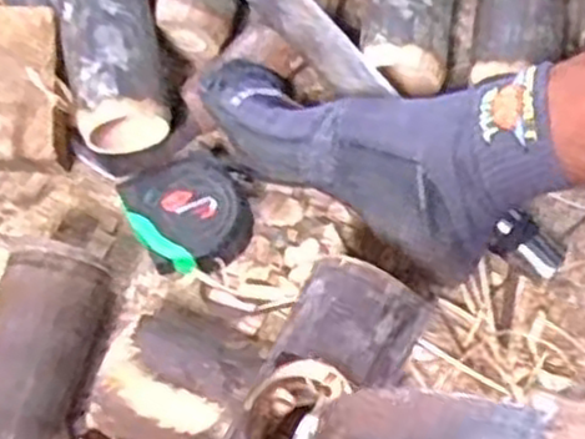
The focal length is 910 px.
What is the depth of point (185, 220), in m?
0.621
